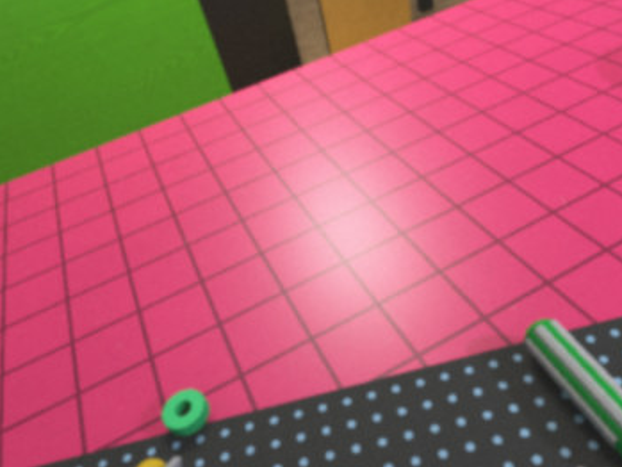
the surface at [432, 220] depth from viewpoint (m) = 0.346
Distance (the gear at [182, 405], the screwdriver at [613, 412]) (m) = 0.211
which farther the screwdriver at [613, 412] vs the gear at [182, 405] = gear
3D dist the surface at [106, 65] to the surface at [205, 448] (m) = 1.593
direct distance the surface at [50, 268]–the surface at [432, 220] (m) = 0.292
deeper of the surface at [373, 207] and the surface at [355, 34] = surface at [355, 34]
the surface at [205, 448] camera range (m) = 0.256
